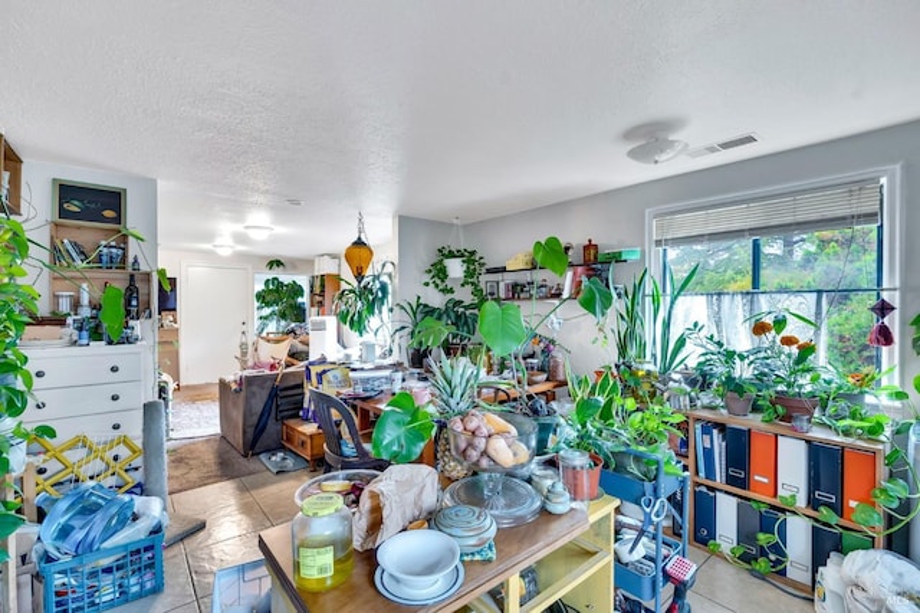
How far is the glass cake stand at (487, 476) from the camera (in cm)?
113.4
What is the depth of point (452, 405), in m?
1.25
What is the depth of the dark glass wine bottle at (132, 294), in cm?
300.0
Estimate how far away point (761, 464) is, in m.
2.18
